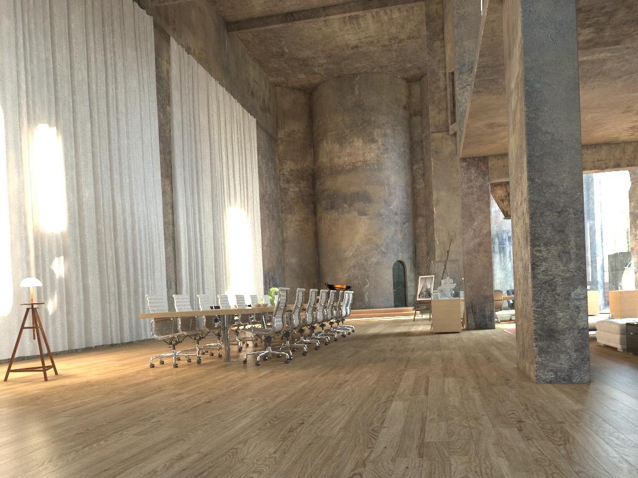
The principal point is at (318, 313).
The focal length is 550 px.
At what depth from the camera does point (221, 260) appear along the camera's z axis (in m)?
18.9

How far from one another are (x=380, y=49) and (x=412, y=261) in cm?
973

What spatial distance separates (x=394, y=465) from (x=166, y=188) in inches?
565

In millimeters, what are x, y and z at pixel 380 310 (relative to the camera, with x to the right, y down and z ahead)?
(2685, -91, 23959)

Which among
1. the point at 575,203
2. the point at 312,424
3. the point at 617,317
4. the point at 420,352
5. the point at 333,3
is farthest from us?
the point at 333,3

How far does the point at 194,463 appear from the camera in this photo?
9.30 ft

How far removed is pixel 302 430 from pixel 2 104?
9117 millimetres

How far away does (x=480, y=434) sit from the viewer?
10.3 feet

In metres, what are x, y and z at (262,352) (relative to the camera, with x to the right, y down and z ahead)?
(-0.77, 0.54, 7.52)

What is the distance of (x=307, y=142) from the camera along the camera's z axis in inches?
1105

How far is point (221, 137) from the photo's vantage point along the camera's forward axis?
19.3 metres

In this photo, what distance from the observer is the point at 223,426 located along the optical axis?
12.0 feet

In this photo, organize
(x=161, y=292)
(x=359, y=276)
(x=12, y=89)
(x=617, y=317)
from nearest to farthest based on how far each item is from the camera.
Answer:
1. (x=12, y=89)
2. (x=617, y=317)
3. (x=161, y=292)
4. (x=359, y=276)

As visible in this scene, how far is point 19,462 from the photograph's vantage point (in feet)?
9.87

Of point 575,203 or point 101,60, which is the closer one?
point 575,203

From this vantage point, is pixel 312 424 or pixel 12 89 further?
pixel 12 89

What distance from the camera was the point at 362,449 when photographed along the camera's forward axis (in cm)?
295

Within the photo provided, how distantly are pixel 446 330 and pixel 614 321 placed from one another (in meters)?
4.58

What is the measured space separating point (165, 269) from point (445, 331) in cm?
783

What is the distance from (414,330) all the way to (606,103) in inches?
245

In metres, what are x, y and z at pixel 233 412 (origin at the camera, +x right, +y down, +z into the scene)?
(-0.65, 0.75, 4.14)

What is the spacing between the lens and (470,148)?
11439 millimetres

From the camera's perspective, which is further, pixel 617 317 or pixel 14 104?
pixel 617 317
